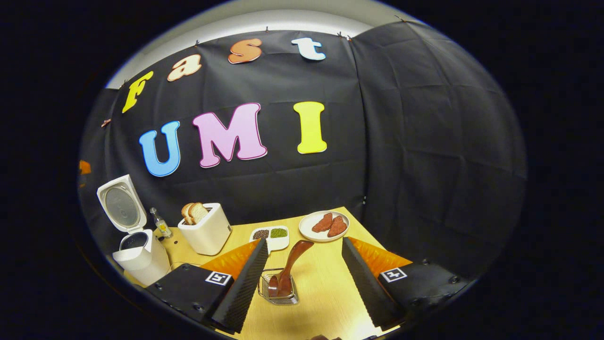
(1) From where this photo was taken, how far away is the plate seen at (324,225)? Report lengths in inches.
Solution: Estimated at 21.4 in.
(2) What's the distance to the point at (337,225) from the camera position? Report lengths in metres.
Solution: Close to 0.519 m.
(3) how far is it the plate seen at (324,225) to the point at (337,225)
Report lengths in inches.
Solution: Close to 2.0 in.
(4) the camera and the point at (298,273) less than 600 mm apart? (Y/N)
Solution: Y
